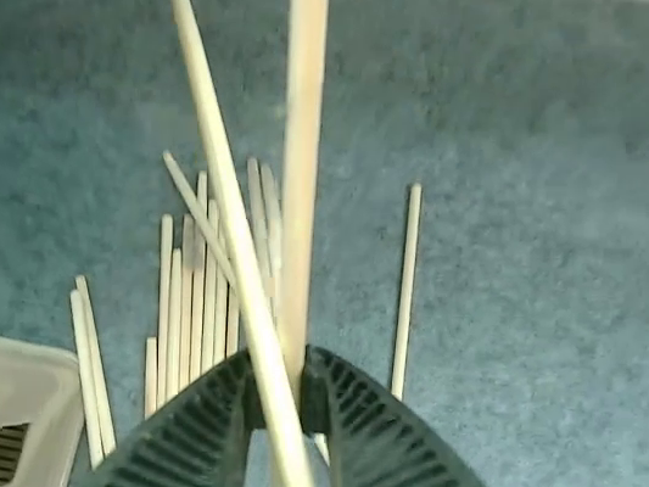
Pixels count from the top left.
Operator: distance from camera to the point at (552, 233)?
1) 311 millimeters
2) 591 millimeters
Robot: 1)
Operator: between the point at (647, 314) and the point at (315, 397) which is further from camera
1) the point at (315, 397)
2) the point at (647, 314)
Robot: 2)
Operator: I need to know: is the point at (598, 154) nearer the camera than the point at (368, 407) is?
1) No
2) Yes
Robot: 1)
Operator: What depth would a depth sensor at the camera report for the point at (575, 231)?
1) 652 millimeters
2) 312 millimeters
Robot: 2)
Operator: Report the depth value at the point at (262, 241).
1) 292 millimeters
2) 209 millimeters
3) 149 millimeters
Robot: 1)
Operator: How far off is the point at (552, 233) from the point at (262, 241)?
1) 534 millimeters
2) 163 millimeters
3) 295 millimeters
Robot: 2)
